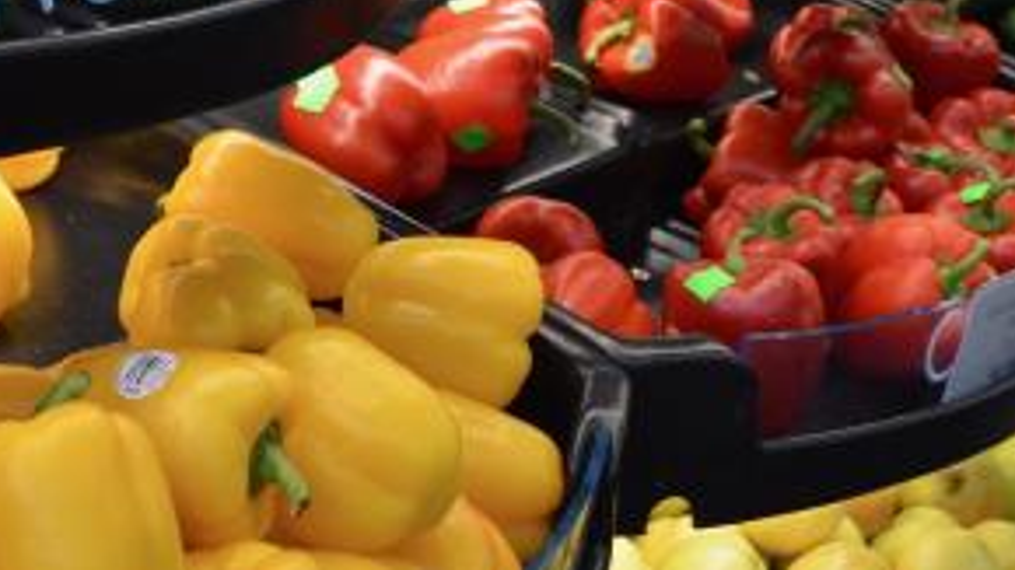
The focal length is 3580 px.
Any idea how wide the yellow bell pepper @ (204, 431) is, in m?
0.08 m wide.
